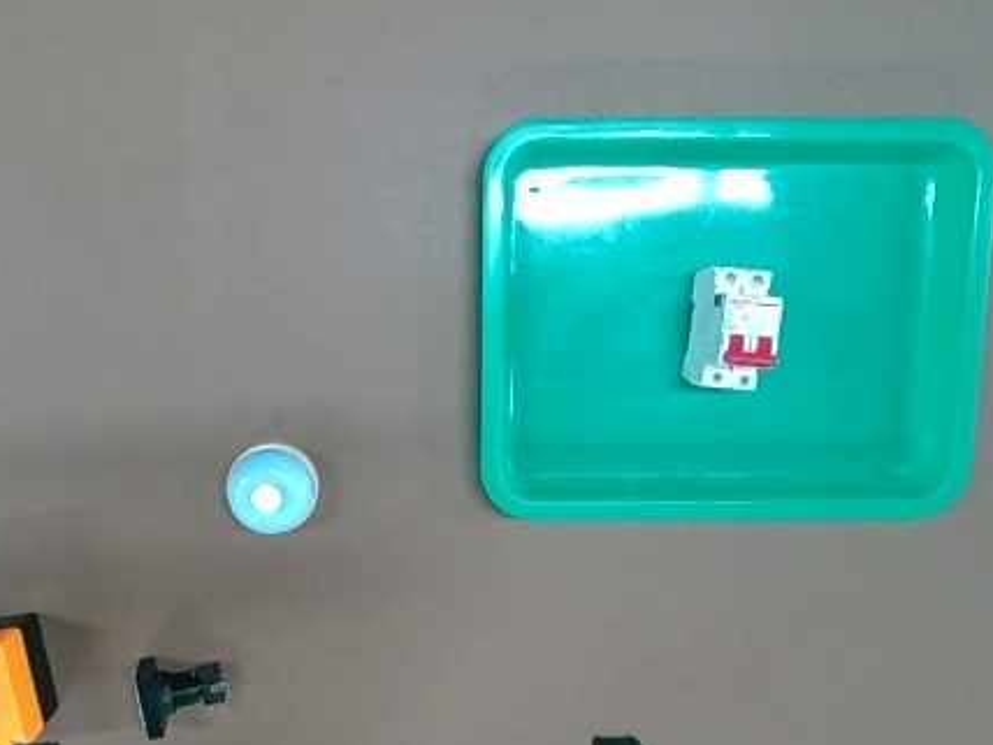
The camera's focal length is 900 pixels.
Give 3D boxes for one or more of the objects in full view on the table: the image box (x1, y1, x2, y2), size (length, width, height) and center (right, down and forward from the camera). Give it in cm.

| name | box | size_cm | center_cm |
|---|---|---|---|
| blue white round button | [225, 443, 320, 534] | [5.8, 5.8, 4.0] | [-15.1, 7.8, 60.3] |
| black plastic part | [132, 657, 230, 740] | [6.0, 5.0, 3.3] | [-22.5, 22.3, 61.1] |

